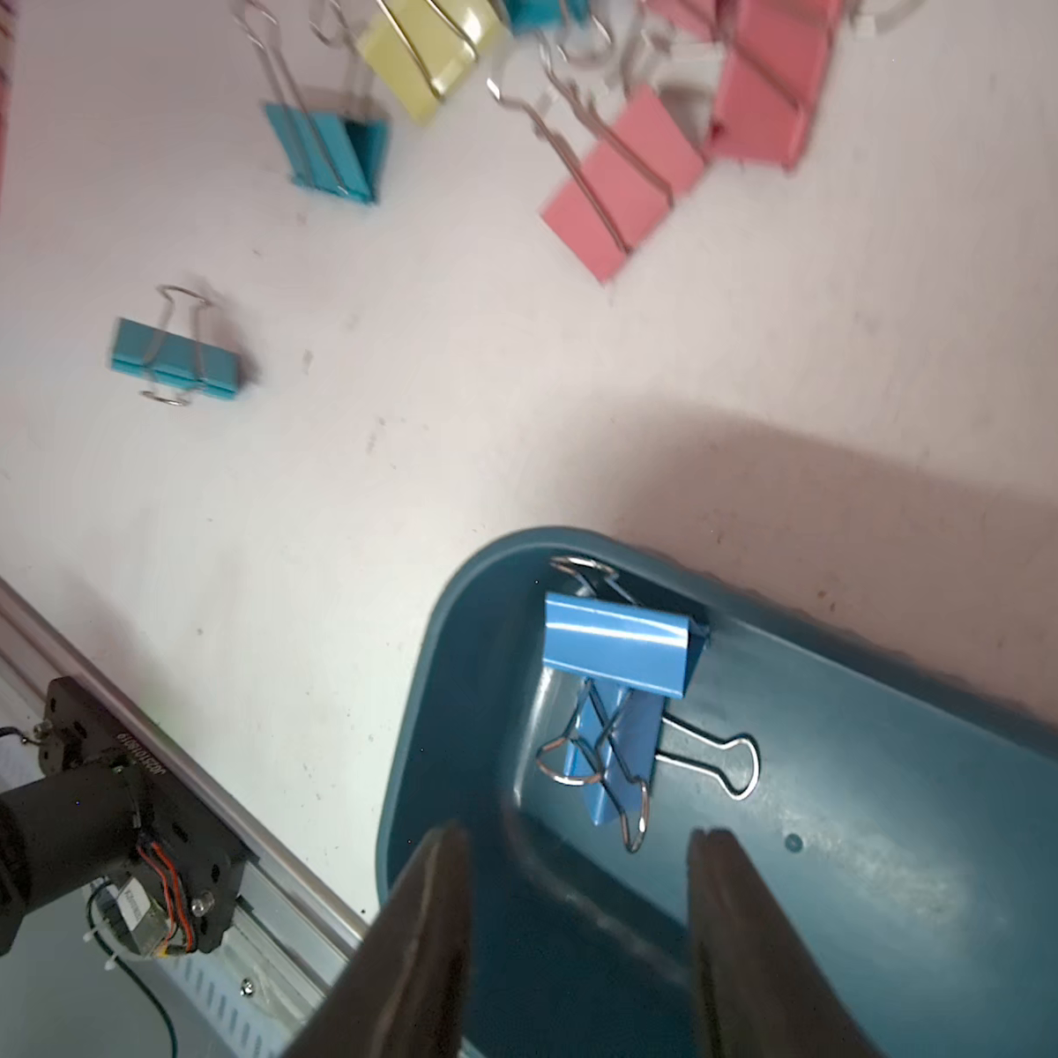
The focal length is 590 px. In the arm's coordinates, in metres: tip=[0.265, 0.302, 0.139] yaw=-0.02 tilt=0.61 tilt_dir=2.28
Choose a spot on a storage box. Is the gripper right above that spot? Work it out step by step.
Storage box: at (963, 879)
Where the gripper would land: (746, 678)
Error right in the image ≈ 0.066 m
Error up in the image ≈ -0.052 m
Image right, in the arm's axes = (cos(yaw), sin(yaw)) = (cos(-0.02), sin(-0.02)) = (1.000, -0.020)
Image up, in the arm's axes = (-sin(yaw), cos(yaw)) = (0.020, 1.000)
Move = error right × image right + error up × image up = 0.066 × (1.000, -0.020) + (-0.052) × (0.020, 1.000) = (0.065, -0.053) m
Goal = tip + move = (0.265, 0.302) + (0.065, -0.053) = (0.330, 0.249) m
Length of the move = √(0.065² + (-0.053)²) = 0.084 m
Lined up (within 0.02 m)? 0.084 ≥ 0.02, so no
